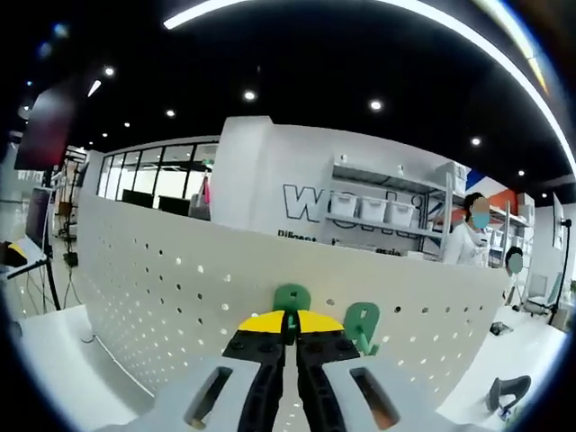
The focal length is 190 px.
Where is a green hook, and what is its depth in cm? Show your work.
Pixel: (291, 298)
Edges: (273, 295), (311, 299)
Size in the image = √((311 − 273)² + (299 − 295)²) = 38 px
Physical size ≈ 2.6 cm
Distance = focal length × physical size / size in the image = 190 × 2.6 / 38 = 13.0 cm
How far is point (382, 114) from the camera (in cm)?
223.4
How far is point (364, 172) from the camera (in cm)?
197.9
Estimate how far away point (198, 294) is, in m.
0.14
